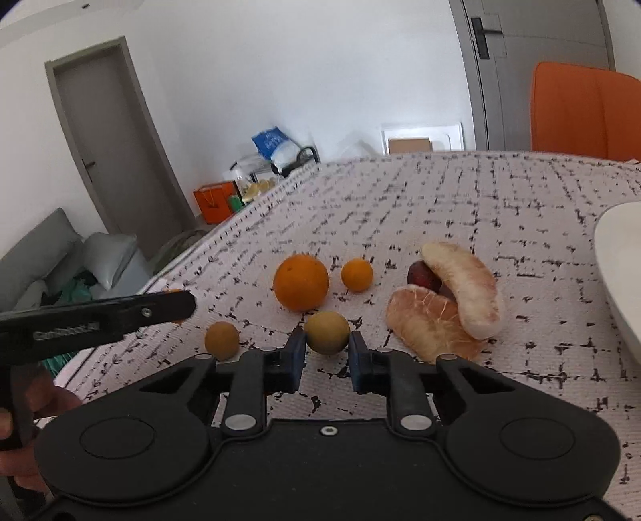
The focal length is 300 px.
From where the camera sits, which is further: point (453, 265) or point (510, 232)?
point (510, 232)

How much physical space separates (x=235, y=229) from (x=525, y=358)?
0.359 metres

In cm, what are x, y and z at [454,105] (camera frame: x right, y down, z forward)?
(67.7, -86.0, 134.7)

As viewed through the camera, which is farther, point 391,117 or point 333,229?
point 391,117

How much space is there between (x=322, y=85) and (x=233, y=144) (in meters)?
0.903

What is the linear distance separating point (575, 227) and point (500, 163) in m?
0.183

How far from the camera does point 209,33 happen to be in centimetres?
155.8

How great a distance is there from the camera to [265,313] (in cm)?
23.1

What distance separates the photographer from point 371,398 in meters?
0.150

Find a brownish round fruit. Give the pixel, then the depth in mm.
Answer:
(220, 340), 194 mm

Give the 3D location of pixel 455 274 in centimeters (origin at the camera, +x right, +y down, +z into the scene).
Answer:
(7.6, 0.6, 16.8)

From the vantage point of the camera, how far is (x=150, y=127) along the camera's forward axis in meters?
2.072

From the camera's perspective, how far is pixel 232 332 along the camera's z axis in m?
0.201

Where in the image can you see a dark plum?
[421, 275]

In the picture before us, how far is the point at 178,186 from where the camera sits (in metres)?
2.435

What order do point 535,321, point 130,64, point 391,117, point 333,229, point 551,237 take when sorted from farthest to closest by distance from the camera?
point 130,64
point 391,117
point 333,229
point 551,237
point 535,321

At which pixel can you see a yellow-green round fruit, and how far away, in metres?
(326, 333), 0.134 metres

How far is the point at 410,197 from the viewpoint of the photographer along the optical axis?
0.324 meters

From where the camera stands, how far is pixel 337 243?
10.96 inches

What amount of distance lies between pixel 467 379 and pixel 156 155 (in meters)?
2.881
